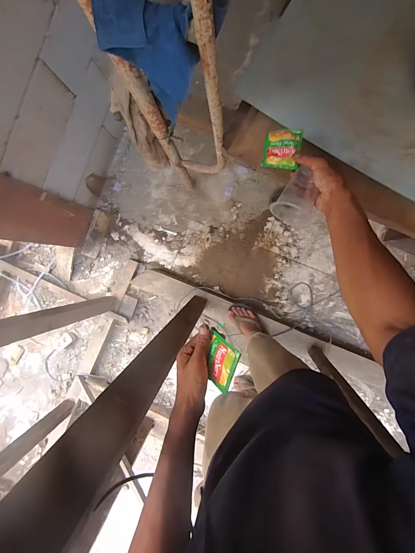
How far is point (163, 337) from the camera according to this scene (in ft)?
2.314

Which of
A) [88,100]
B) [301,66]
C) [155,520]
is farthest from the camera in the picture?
[88,100]

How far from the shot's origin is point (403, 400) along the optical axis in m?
0.258

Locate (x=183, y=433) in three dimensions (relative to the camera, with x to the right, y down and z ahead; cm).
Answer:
(-3.5, 22.8, 39.1)

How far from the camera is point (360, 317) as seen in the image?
0.387m

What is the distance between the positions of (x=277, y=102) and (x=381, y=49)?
26.2 centimetres

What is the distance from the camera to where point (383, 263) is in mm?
390

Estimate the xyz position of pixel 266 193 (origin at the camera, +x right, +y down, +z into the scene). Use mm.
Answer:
(294, -416, 1352)

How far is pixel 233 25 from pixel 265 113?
1.029 m

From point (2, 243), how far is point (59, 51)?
0.999 meters

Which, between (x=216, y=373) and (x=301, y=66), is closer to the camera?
(x=216, y=373)

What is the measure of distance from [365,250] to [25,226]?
3.819 ft

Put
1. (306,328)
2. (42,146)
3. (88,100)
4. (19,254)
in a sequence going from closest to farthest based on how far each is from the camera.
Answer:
(42,146)
(88,100)
(306,328)
(19,254)

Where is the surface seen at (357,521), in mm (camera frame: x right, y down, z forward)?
(108, 175, 193)

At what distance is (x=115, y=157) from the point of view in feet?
4.649

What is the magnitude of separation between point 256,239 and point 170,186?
52.6cm

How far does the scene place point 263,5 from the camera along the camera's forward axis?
134.5 centimetres

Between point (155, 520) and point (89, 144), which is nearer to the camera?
point (155, 520)

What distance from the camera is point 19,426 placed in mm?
1536

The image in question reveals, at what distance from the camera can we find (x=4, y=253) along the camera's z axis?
1447mm

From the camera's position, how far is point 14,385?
1539 millimetres

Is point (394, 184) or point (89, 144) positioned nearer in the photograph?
point (394, 184)

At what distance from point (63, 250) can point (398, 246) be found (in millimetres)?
1646
